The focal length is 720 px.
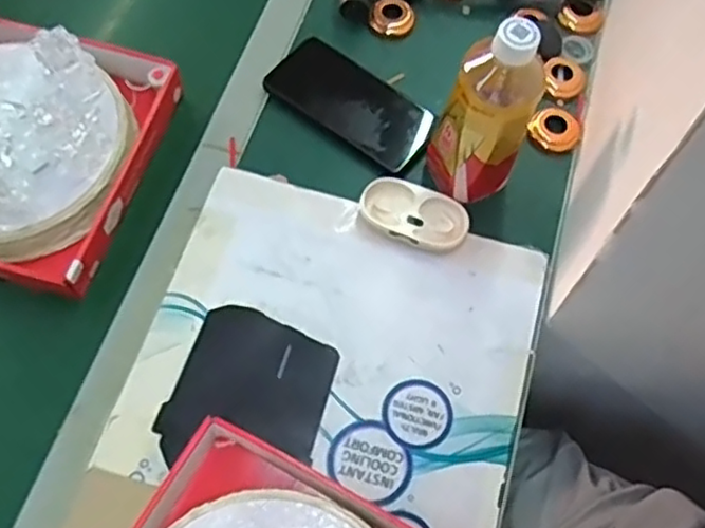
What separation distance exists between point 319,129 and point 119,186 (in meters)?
0.189

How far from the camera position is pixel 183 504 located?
0.524 m

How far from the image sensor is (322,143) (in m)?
0.676

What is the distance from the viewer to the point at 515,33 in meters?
0.502

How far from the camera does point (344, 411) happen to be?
56.9 cm

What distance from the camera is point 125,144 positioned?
638mm

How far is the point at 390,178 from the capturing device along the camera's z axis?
640mm

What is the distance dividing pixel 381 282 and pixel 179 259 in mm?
175

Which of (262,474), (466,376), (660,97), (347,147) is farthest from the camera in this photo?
(347,147)

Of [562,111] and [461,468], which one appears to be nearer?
[461,468]

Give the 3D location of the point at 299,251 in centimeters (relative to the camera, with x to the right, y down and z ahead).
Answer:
(-4.6, -1.1, 62.0)

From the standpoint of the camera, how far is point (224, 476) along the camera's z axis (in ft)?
1.745

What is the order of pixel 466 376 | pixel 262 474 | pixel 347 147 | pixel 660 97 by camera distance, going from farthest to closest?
1. pixel 347 147
2. pixel 466 376
3. pixel 262 474
4. pixel 660 97

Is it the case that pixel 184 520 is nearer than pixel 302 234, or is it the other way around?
pixel 184 520

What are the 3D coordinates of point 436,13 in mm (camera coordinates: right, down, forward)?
(87, -262, 748)

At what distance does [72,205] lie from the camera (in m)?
0.603

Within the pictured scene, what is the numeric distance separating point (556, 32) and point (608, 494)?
0.453 meters

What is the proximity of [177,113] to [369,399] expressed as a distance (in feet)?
1.117

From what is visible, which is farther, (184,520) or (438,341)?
(438,341)

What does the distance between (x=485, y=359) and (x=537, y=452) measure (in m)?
0.088

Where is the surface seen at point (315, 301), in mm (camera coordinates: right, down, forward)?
(-31, 32, 606)

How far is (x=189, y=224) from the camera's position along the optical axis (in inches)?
24.98

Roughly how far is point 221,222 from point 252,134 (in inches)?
3.91
